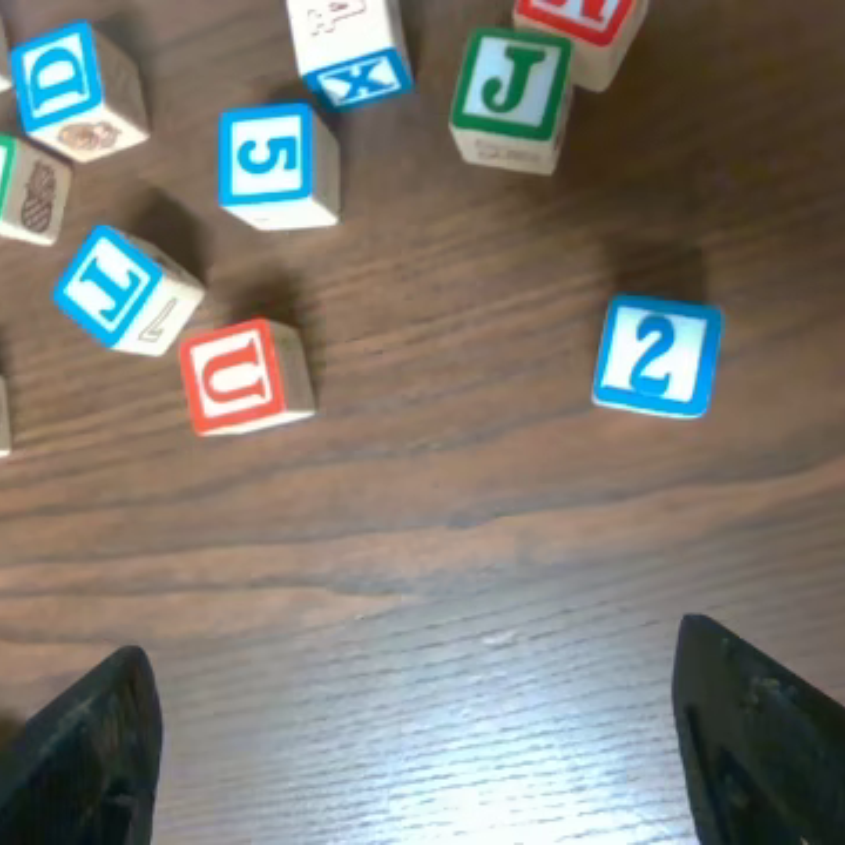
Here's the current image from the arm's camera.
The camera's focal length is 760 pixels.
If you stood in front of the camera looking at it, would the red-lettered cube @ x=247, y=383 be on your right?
yes
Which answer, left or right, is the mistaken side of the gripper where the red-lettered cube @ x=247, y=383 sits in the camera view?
right
